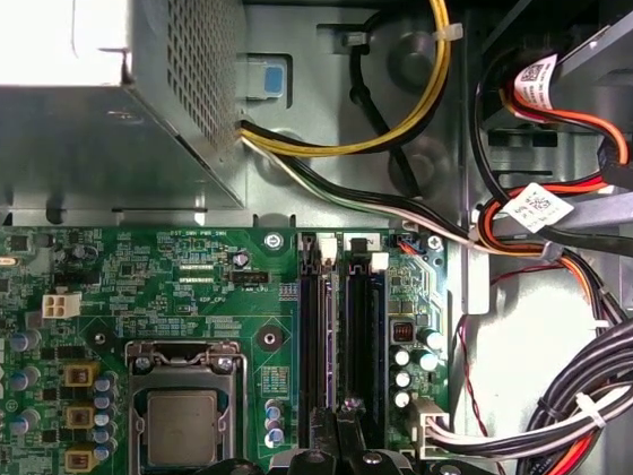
> How far does the camera sit from the motherboard located at (228, 312)? Give it in millimetres. Digits only.
198
> Determine whether the point at (526, 67) is positioned farther from the camera than the point at (135, 161).
yes
> Determine whether the point at (596, 328) is positioned farther from the camera than the point at (478, 206).
no
> Is the separation between the point at (433, 91) and the camera under 70mm?
no
> Which object lies further away from the lens, the point at (5, 165) or the point at (539, 340)?
point at (539, 340)
> So how far is the motherboard located at (228, 312) from the point at (596, 328)? Give it in millimetres. Digits only.
147
